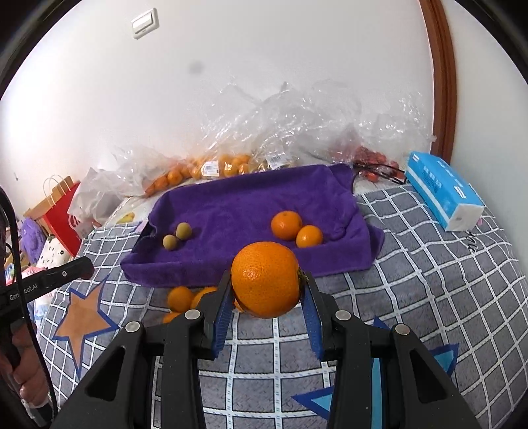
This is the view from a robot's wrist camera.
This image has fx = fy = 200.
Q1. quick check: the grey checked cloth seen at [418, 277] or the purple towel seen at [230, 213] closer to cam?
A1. grey checked cloth

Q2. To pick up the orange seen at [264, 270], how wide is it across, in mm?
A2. 34

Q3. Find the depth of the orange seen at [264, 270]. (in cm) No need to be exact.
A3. 10

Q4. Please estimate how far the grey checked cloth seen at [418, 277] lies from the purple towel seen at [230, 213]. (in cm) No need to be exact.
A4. 30

